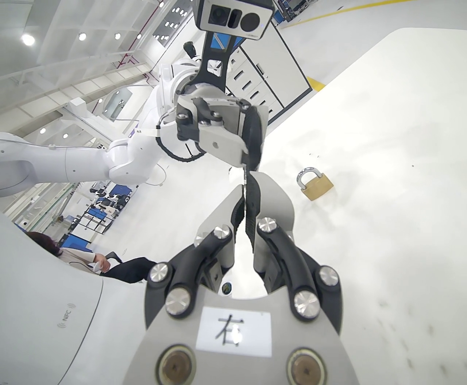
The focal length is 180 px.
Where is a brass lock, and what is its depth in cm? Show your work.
Position in the image: (320, 185)
Edges: (301, 191), (323, 174)
Size in pixels = √((323 - 301)² + (191 - 174)²) = 28 px
Actual size ≈ 4.3 cm
Depth = focal length × actual size / size in pixels = 180 × 4.3 / 28 = 27.6 cm
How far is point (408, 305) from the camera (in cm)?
15.2
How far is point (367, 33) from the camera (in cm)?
192.1
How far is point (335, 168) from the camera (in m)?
0.303
